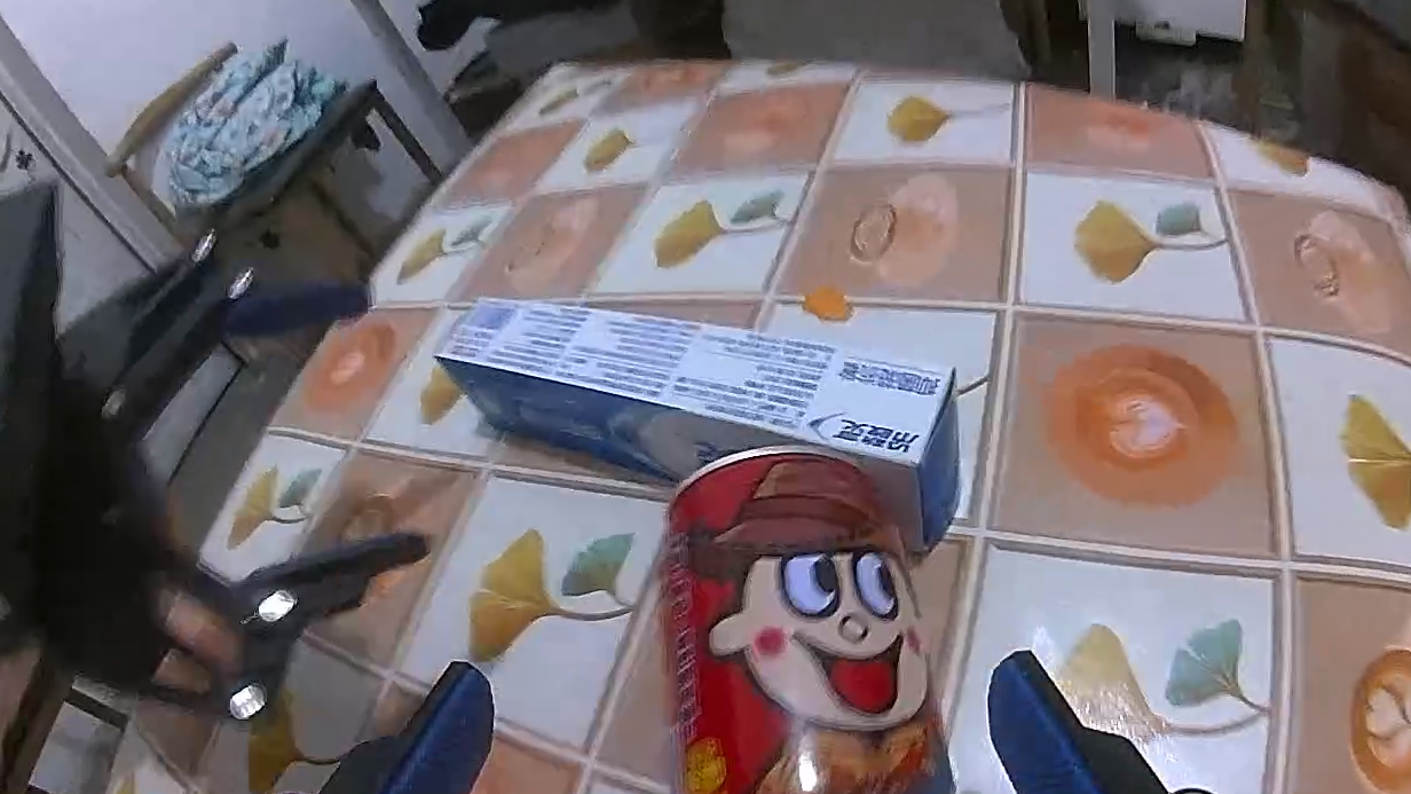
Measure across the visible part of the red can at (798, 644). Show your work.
Real size ≈ 5.9 cm
Endpoints: (668, 661), (921, 628)
Size in the image = √((921 − 668)² + (661 − 628)²) = 255 px
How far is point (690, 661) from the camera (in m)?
0.155
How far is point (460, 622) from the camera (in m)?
0.256
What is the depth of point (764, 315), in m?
0.293
